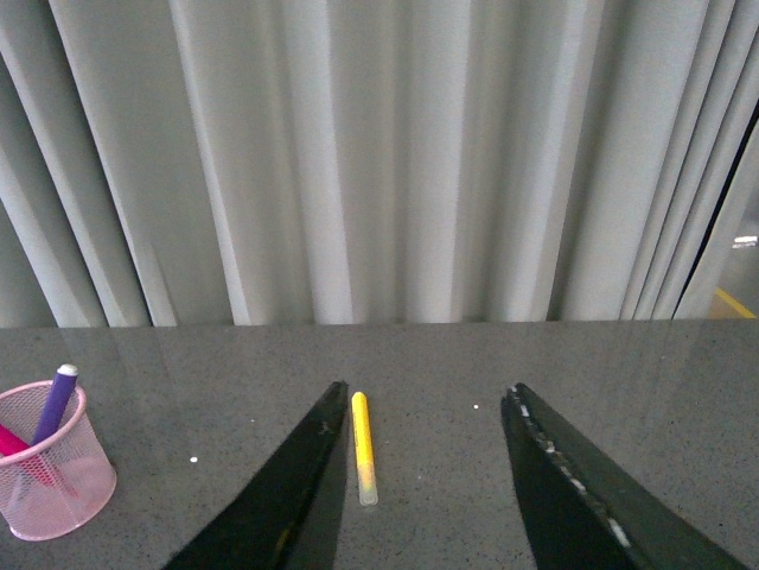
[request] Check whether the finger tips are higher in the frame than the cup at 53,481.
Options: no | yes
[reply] yes
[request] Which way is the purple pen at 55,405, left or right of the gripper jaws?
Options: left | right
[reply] left
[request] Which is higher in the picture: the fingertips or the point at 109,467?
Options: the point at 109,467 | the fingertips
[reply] the fingertips
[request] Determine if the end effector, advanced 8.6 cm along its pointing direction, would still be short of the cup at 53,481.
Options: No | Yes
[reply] Yes
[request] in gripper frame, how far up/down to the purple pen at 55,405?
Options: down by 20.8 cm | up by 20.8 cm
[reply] down by 20.8 cm
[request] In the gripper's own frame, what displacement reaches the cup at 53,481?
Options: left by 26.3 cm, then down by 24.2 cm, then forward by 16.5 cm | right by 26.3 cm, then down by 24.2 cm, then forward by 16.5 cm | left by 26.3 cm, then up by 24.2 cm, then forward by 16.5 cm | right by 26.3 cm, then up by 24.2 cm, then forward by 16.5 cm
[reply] left by 26.3 cm, then down by 24.2 cm, then forward by 16.5 cm
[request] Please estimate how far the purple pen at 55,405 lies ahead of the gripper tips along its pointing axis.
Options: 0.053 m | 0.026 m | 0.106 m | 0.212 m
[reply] 0.212 m
